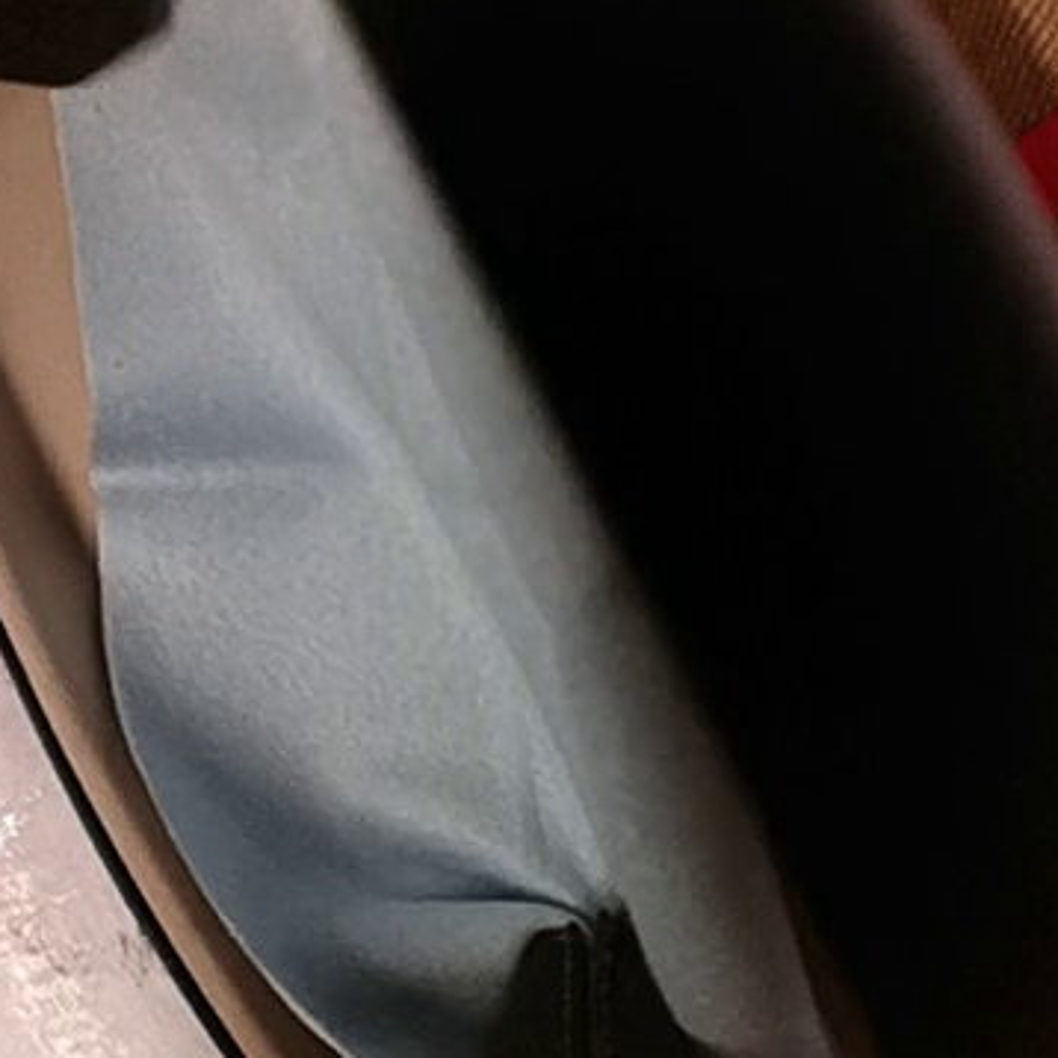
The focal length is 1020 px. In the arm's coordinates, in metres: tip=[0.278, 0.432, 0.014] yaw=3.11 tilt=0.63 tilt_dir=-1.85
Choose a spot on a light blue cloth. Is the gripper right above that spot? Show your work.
Light blue cloth: at (424, 746)
Going straight down, the gripper lands at: (577, 963)
Gap right in the image ≈ -0.016 m
Gap up in the image ≈ 0.025 m
Image right, in the arm's axes = (cos(yaw), sin(yaw)) = (cos(3.11), sin(3.11)) = (-1.000, 0.032)
Image up, in the arm's axes = (-sin(yaw), cos(yaw)) = (-0.032, -1.000)
Move = gap right · image right + gap up · image up = -0.016 · (-1.000, 0.032) + 0.025 · (-0.032, -1.000) = (0.015, -0.026) m
Goal = tip + move = (0.278, 0.432) + (0.015, -0.026) = (0.293, 0.406) m
Length of the move = √(0.015² + (-0.026)²) = 0.030 m
Lined up (within 0.02 m)? 0.030 ≥ 0.02, so no
